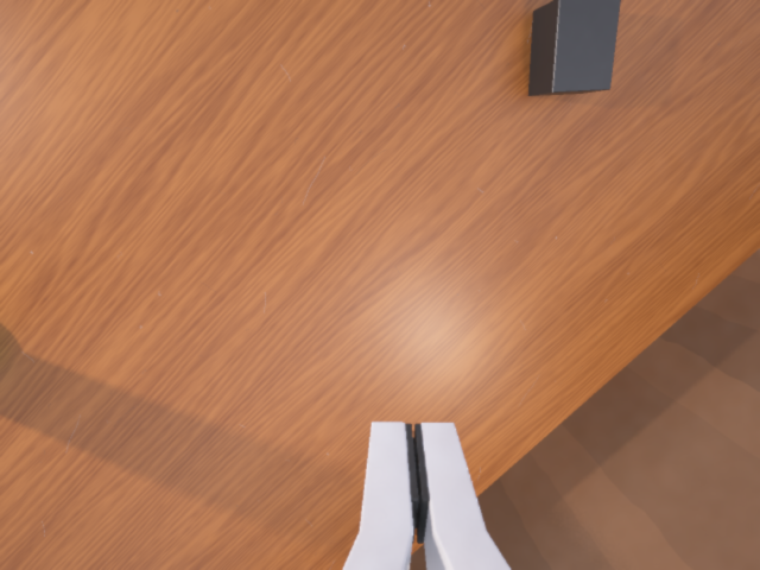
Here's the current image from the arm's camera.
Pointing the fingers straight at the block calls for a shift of 13 cm to the right and 8 cm up.
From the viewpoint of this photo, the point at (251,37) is 29 cm away.
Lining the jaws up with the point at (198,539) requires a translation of 18 cm to the left and 34 cm down.
